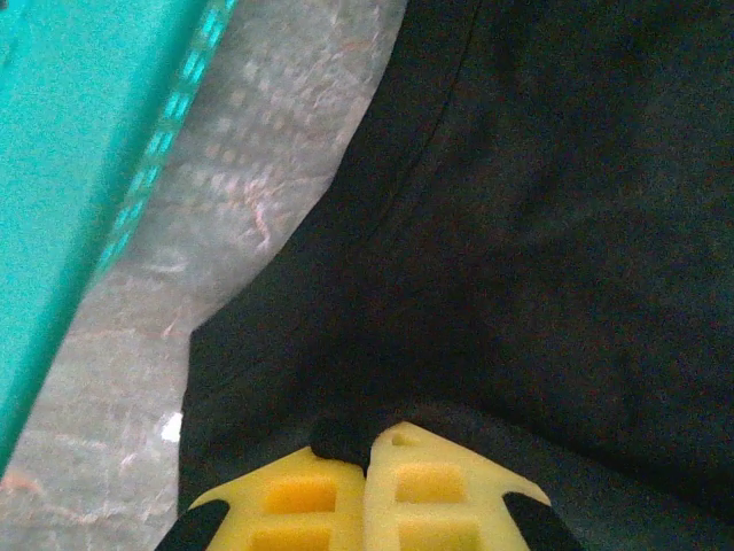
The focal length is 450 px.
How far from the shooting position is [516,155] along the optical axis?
146 millimetres

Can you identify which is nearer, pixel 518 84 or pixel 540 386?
pixel 518 84

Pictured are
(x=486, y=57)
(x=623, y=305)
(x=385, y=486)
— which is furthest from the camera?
(x=623, y=305)

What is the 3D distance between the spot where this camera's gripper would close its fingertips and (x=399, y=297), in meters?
0.071

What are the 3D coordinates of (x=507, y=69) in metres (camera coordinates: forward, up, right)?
(0.141, 0.065, 0.046)

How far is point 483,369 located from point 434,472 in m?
0.098

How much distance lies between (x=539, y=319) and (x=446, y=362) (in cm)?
3.6

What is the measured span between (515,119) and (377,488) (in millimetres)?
122

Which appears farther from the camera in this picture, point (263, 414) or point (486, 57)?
point (263, 414)

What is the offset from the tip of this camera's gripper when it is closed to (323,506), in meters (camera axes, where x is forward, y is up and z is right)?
(-0.022, -0.002, -0.007)

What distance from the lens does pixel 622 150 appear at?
0.147 m

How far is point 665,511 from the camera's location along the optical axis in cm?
15.9

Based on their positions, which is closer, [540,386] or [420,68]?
[420,68]

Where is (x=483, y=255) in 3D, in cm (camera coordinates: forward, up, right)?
(15.4, 0.7, 4.2)

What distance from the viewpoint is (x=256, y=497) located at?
0.209 feet

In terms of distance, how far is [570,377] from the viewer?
16.3 centimetres

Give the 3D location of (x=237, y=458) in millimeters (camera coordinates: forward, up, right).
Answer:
(161, -65, -44)

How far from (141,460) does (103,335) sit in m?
0.050

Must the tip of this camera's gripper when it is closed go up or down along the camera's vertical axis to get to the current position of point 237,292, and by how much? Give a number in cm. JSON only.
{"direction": "up", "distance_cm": 2.9}

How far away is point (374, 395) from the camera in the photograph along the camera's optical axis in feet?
0.531

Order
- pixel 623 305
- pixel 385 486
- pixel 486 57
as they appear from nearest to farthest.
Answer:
pixel 385 486
pixel 486 57
pixel 623 305

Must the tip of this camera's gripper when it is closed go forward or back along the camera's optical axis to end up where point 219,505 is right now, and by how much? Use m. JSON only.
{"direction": "back", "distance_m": 0.032}

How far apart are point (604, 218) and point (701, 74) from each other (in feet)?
0.170

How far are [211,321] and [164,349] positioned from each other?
0.067 feet

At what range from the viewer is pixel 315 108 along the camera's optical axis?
0.467 ft

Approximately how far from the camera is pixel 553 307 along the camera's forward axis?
0.159 meters

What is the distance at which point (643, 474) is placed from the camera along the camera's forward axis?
0.163 metres
